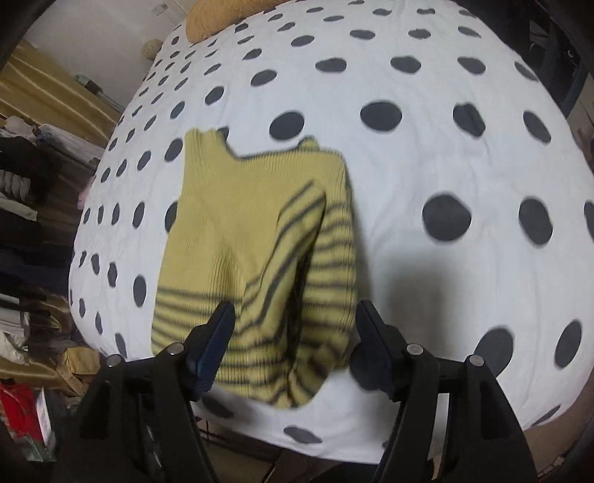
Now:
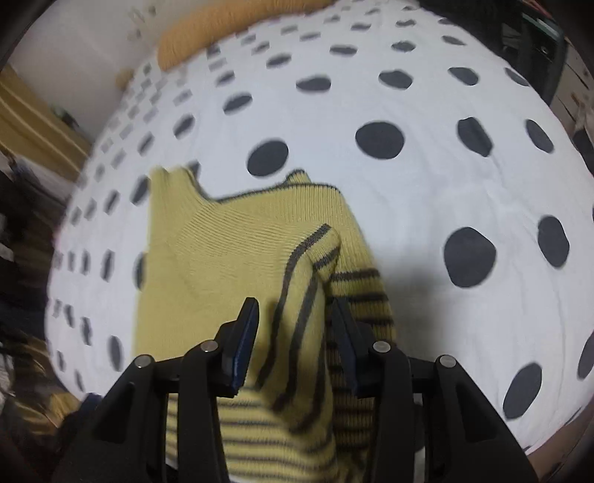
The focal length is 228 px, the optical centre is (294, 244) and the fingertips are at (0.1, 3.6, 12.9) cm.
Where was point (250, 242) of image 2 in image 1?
[263, 194]
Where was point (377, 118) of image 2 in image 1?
[381, 97]
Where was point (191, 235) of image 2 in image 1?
[217, 187]
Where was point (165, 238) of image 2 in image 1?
[194, 189]
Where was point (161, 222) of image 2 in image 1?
[192, 175]
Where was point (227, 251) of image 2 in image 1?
[245, 201]
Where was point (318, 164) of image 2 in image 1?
[328, 133]
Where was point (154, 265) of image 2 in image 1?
[183, 213]
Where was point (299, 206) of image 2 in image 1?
[306, 167]
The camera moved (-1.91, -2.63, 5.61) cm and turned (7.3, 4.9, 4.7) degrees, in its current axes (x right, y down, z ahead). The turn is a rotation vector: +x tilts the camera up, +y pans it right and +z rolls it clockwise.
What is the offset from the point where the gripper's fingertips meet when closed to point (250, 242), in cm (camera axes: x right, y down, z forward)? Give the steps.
Match in image 1: (263, 194)
Lens distortion: too large to triangulate
Depth ≈ 19.8 cm
Right of the camera ≈ -4.0 cm
Down from the camera ≈ -0.2 cm
From the fingertips = (right, down, depth) − fingertips = (-4.0, -0.2, 19.8) − (0.1, 3.6, 12.9) = (-4.1, -3.8, 6.9) cm
If I closed now, would that point be between the fingertips? no
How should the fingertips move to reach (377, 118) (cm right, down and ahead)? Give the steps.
Match in image 1: (381, 97)
Lens distortion: too large to triangulate
Depth ≈ 25.5 cm
Right of the camera ≈ 10.9 cm
Down from the camera ≈ -16.7 cm
From the fingertips = (right, down, depth) − fingertips = (10.9, -16.7, 25.5) − (0.1, 3.6, 12.9) = (10.8, -20.3, 12.6) cm
If I closed now, would that point be between the fingertips? no
